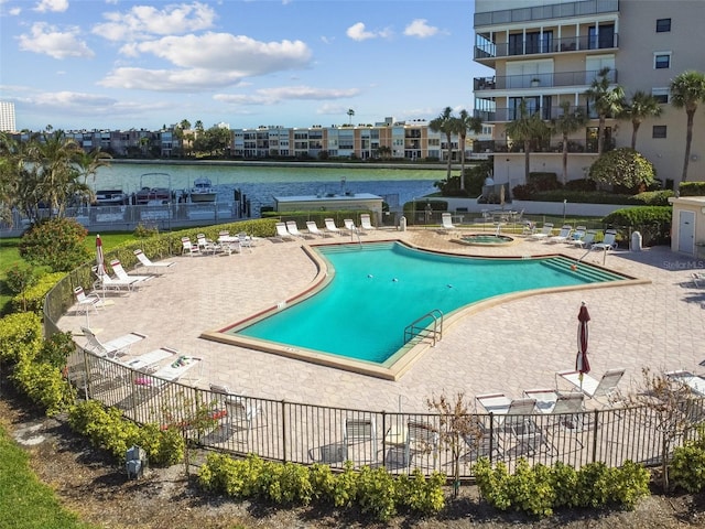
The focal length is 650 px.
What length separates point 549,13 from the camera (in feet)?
139

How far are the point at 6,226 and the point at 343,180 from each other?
60.9 ft

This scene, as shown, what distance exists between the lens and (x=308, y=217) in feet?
105

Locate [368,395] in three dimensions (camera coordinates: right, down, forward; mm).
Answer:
(292, 2387, 11828)

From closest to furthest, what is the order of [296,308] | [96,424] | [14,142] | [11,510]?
[11,510] < [96,424] < [296,308] < [14,142]

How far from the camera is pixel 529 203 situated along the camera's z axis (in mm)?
40469

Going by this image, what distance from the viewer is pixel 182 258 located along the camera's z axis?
25688mm

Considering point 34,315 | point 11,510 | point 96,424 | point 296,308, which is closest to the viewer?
point 11,510

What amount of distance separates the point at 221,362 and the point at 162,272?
10.3 meters

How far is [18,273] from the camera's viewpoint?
61.4 ft

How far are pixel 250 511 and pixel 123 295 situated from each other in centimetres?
1264

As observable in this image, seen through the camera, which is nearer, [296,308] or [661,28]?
[296,308]

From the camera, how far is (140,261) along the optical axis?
2311cm

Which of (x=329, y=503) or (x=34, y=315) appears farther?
(x=34, y=315)

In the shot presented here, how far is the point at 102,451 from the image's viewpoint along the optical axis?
393 inches

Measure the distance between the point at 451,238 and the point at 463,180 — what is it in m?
17.1

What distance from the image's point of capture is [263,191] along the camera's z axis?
79.9 meters

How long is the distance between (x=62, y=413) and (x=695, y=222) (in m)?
22.9

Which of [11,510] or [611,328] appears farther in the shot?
[611,328]

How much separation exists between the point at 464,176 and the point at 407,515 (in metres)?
40.4

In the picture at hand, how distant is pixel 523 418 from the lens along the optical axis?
368 inches

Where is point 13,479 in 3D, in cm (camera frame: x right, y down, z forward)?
(-478, 304, 912)

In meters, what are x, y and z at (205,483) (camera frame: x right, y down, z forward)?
(-2.01, 2.98, 8.82)
